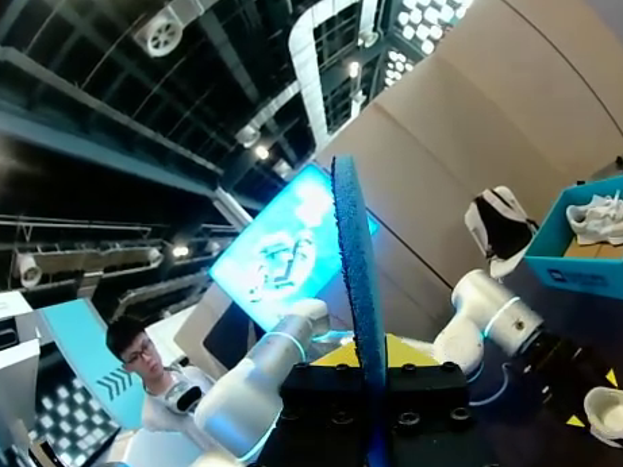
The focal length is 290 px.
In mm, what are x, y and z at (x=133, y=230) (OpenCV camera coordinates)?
(-4013, -66, 5423)

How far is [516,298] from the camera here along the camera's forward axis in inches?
16.15

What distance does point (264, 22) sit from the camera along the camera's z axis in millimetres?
4180

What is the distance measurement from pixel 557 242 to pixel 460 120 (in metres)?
1.664

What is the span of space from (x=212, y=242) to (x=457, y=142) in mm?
6858

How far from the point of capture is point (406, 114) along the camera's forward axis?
6.513ft

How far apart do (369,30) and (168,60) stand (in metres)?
4.207

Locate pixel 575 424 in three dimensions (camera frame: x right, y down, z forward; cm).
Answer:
(45.0, 36.9, 25.7)

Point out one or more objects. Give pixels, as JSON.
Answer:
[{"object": "insole", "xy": [360, 280]}]

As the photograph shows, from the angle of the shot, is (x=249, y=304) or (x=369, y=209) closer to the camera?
(x=249, y=304)

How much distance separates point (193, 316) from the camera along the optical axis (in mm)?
2534

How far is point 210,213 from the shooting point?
6895 millimetres

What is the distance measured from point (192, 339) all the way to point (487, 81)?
3602 millimetres

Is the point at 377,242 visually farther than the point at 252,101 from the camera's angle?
No

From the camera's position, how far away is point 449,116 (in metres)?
1.938

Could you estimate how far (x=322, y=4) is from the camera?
3.691m

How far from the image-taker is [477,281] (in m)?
0.472

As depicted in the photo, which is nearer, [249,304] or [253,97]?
[249,304]
